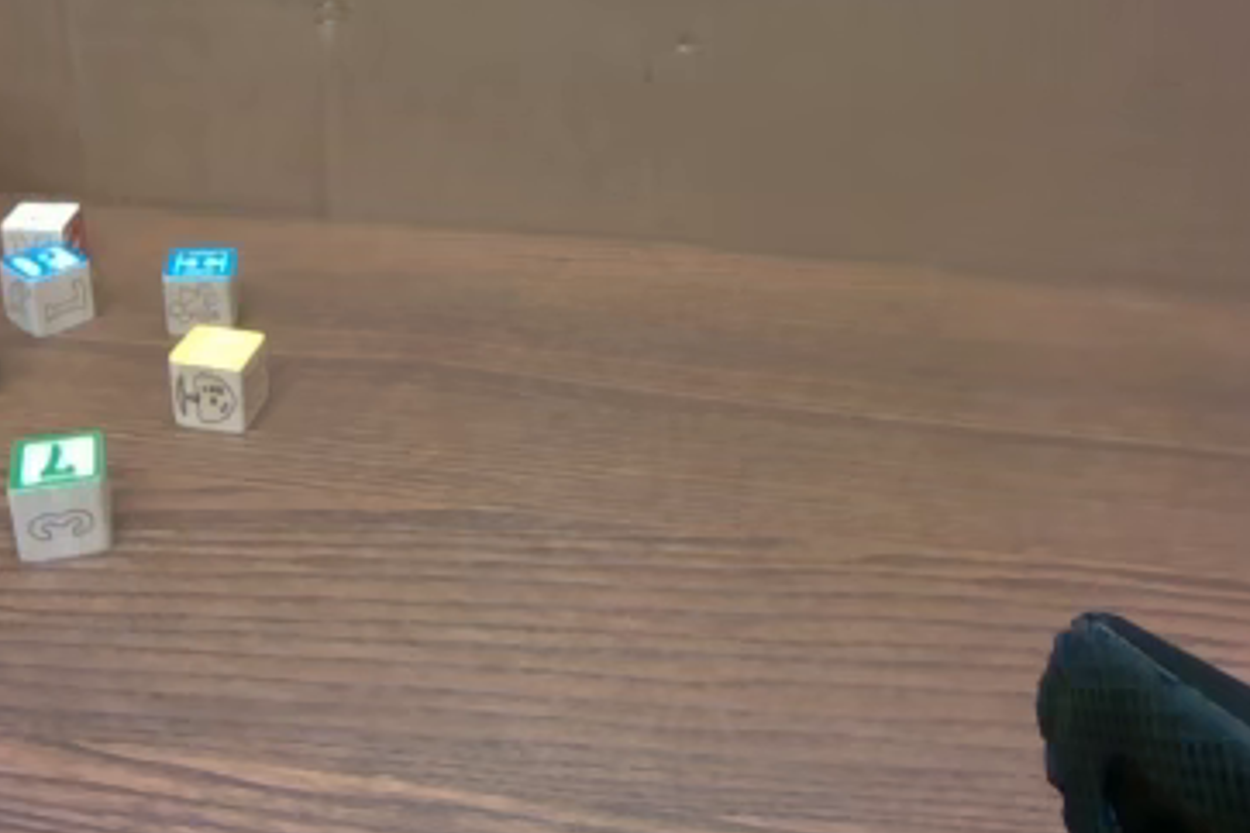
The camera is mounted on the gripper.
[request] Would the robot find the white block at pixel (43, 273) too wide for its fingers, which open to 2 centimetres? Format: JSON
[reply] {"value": true}
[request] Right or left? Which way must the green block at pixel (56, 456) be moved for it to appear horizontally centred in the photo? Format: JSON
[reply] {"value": "right"}
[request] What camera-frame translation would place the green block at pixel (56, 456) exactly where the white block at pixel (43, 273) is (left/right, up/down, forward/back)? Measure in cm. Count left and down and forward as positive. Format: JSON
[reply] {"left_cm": 5.6, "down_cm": -6.0, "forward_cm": 12.3}
